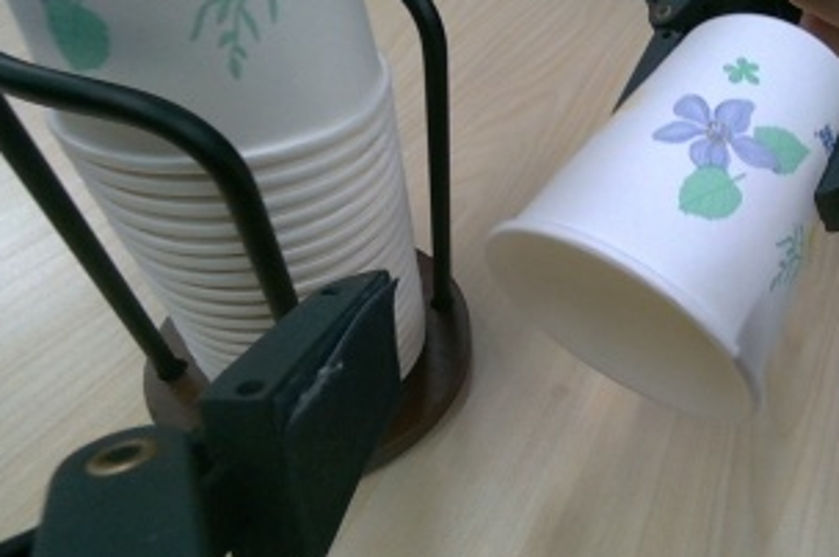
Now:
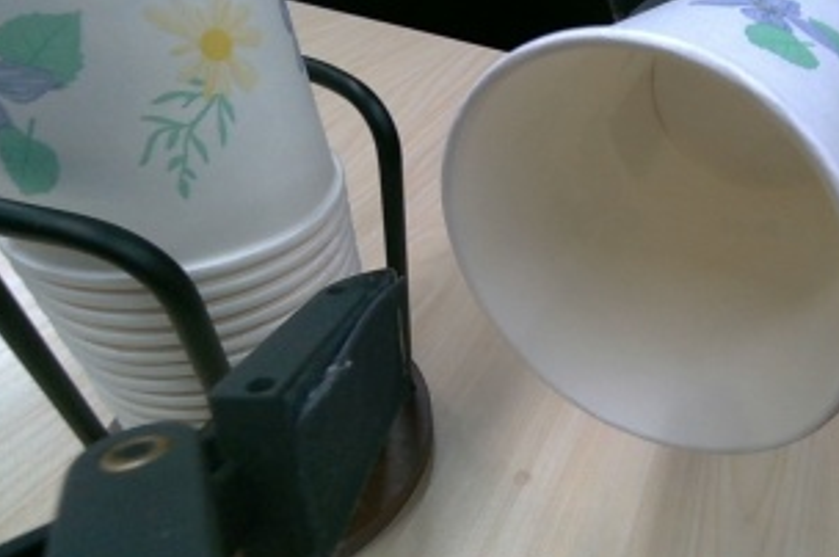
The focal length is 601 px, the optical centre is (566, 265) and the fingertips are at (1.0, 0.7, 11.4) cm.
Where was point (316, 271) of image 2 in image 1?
[365, 167]
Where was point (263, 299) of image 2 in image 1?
[315, 191]
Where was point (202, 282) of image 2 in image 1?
[258, 170]
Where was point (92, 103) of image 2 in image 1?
out of view
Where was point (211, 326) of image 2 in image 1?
[266, 218]
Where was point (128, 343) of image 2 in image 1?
[182, 233]
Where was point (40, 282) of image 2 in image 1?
[90, 165]
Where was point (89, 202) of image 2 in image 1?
[141, 77]
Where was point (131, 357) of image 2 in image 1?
[185, 247]
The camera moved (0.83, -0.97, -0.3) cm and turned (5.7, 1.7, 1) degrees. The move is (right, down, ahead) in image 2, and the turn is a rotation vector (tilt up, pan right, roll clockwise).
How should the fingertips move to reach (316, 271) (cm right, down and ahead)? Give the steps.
In image 1: (365, 167)
Lens distortion: small
Without the rotation = (365, 167) rotated by (-5.7, -1.7, -1) degrees = (346, 231)
Shift in y = 231 - 271 = -40 px
Pixels from centre = 231 - 265 = -34 px
Depth = (focal length · move down - pixels from centre · move ahead) / shift = (601 · (-0.97) - (-34) · (-0.3)) / (-40) = (-582.97 - 10.2) / (-40) = -593.17 / (-40) = 14.8 cm
Right of the camera = (x - centre x) · depth / focal length = (316 - 566) · 14.8 / 601 = -6.2 cm
Down from the camera = (y - centre y) · depth / focal length = (271 - 265) · 14.8 / 601 = 0.1 cm
From the fingertips = (right, down, depth) - fingertips = (-6.2, 0.1, 14.8) - (1.0, 0.7, 11.4) = (-7.2, -0.6, 3.4) cm
If I closed now, would that point be between the fingertips? no
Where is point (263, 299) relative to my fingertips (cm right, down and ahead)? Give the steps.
In image 1: (315, 191)
Lens distortion: small
Without the rotation = (315, 191) rotated by (-5.7, -1.7, -1) degrees = (295, 255)
Shift in y = 255 - 299 = -44 px
Pixels from centre = 255 - 265 = -10 px
Depth = (focal length · move down - pixels from centre · move ahead) / shift = (601 · (-0.97) - (-10) · (-0.3)) / (-44) = (-582.97 - 3) / (-44) = -585.97 / (-44) = 13.3 cm
Right of the camera = (x - centre x) · depth / focal length = (263 - 566) · 13.3 / 601 = -6.7 cm
Down from the camera = (y - centre y) · depth / focal length = (299 - 265) · 13.3 / 601 = 0.8 cm
From the fingertips = (right, down, depth) - fingertips = (-6.7, 0.8, 13.3) - (1.0, 0.7, 11.4) = (-7.7, 0.1, 1.9) cm
If I closed now, would that point be between the fingertips? no
